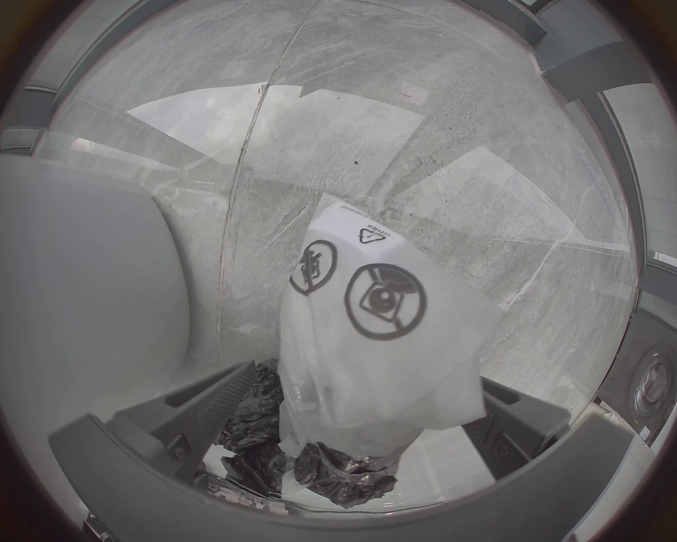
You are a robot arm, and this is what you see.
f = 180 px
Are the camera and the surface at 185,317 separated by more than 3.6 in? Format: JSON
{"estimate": true}

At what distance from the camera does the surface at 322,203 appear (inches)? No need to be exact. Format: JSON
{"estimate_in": 4}

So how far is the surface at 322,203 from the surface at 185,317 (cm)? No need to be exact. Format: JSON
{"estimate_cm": 15}

